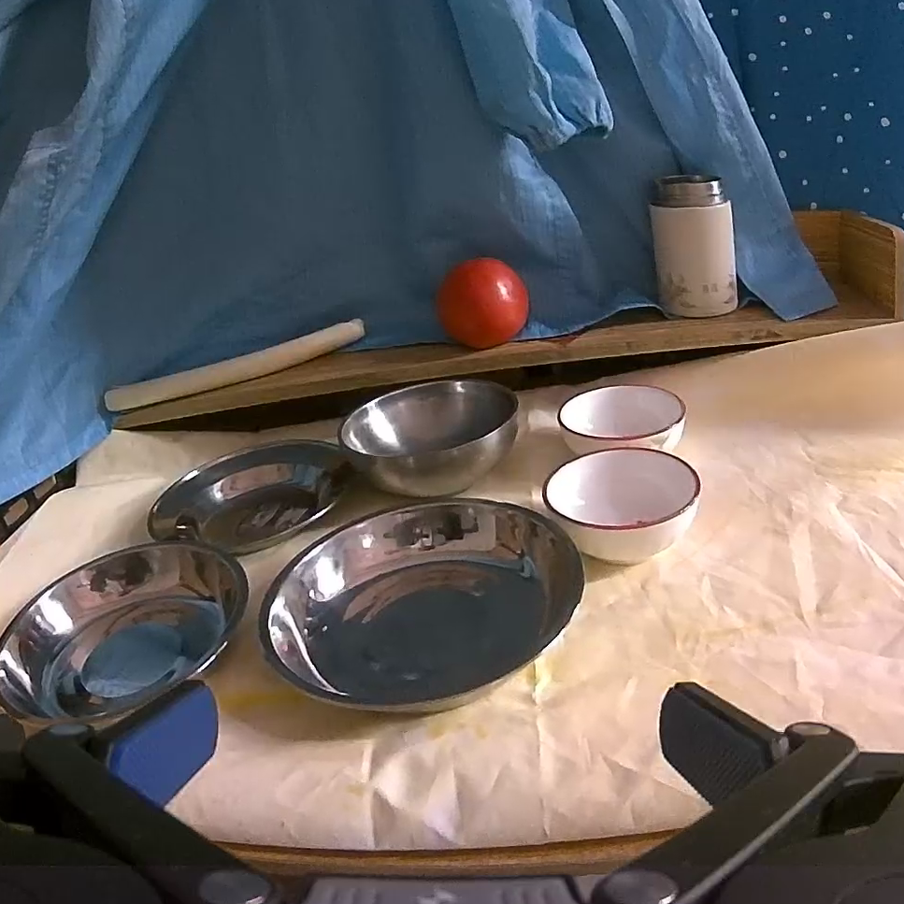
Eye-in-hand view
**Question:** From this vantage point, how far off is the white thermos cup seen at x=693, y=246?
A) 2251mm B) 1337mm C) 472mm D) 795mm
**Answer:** C

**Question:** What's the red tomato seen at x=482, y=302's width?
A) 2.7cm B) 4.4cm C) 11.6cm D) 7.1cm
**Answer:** D

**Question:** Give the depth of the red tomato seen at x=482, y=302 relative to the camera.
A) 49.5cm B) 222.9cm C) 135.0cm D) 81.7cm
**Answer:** A

